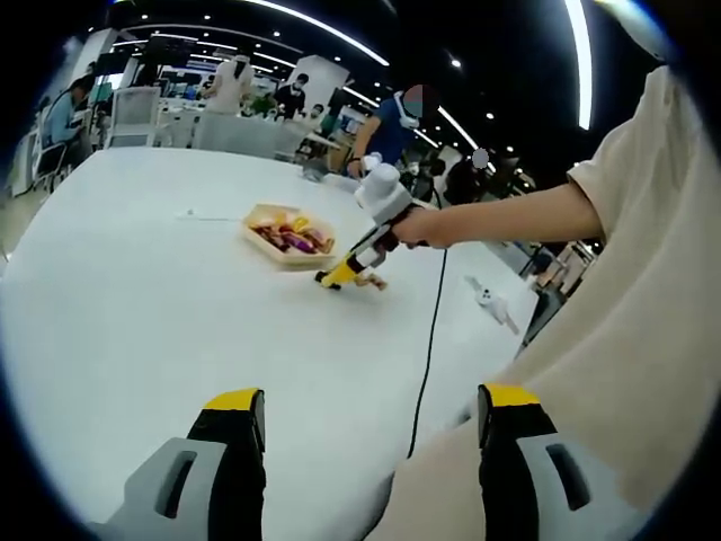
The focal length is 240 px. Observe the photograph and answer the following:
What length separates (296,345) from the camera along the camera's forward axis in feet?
0.965

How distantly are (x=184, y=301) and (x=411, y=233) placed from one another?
330 millimetres

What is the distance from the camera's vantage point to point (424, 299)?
0.551 m

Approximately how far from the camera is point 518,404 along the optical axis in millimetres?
80

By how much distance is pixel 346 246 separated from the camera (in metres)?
0.585

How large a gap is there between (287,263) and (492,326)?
1.889ft

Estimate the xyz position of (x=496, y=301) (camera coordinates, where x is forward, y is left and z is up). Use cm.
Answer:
(68.8, -41.7, -7.5)

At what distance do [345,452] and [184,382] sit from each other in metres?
0.185

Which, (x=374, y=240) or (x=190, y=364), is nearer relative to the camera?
(x=190, y=364)

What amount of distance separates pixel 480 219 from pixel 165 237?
506mm

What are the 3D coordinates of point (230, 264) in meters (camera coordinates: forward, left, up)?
(0.345, 0.222, 0.023)

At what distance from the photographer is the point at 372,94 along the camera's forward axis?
4.794 m

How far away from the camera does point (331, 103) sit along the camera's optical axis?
310.0 cm

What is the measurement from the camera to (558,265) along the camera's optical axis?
12.381 ft

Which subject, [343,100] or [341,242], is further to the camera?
[343,100]

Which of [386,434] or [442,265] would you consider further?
[442,265]

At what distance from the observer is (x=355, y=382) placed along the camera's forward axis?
0.289m
